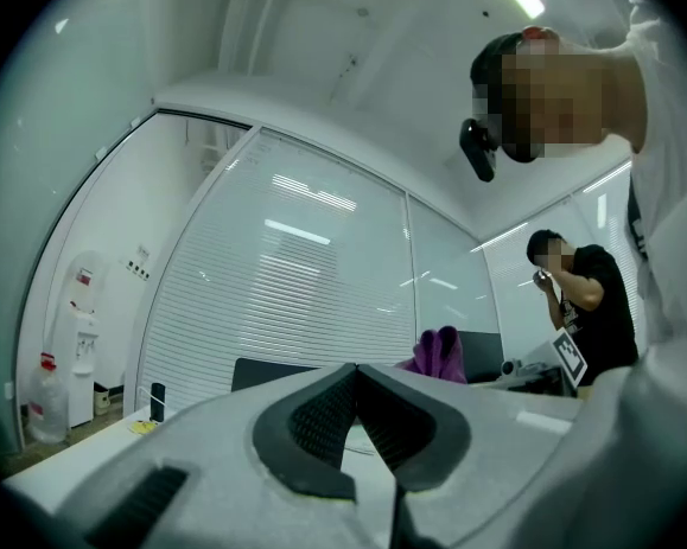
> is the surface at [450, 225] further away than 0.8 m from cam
yes
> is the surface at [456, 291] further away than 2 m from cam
no
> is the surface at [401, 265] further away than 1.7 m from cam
no
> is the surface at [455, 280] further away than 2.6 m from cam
no
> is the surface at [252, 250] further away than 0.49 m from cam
yes
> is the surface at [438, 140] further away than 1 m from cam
yes
